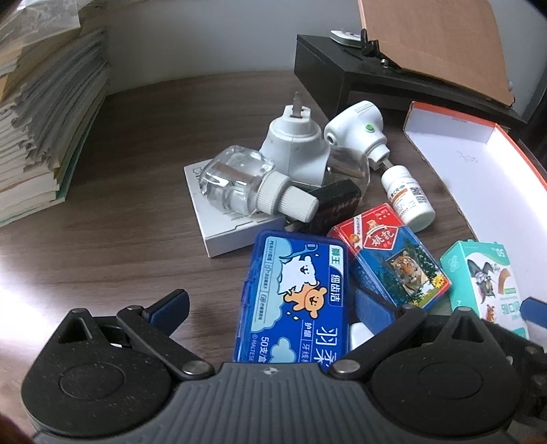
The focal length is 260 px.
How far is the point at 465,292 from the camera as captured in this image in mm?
147

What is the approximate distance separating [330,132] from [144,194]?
18.6 centimetres

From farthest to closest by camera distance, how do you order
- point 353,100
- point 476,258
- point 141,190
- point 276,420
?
point 353,100
point 141,190
point 476,258
point 276,420

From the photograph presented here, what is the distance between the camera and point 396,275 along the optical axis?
6.18 inches

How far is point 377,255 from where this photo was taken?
0.165 metres

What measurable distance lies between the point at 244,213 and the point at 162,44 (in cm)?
38.3

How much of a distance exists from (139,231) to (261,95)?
0.258 metres

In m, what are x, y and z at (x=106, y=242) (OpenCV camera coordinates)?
(-0.139, 0.008, 0.180)

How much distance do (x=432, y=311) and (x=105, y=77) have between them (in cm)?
53.6

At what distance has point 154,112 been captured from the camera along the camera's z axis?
29.9 centimetres

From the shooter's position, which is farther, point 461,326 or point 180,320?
point 180,320

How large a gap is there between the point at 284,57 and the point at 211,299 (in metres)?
0.428

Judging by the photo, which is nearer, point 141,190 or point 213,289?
point 213,289

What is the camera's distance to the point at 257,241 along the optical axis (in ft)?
0.496

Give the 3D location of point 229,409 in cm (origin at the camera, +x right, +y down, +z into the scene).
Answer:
(-0.9, 3.8, 4.6)

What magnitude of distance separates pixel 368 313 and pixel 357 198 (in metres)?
0.091

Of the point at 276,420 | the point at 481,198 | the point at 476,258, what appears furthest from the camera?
the point at 481,198

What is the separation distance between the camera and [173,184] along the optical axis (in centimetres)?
21.9

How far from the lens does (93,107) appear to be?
27.4 centimetres

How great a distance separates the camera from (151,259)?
0.175 metres

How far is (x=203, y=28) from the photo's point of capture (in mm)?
311

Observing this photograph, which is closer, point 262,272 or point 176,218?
point 262,272

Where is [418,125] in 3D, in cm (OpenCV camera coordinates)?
(20.1, -14.9, 28.8)
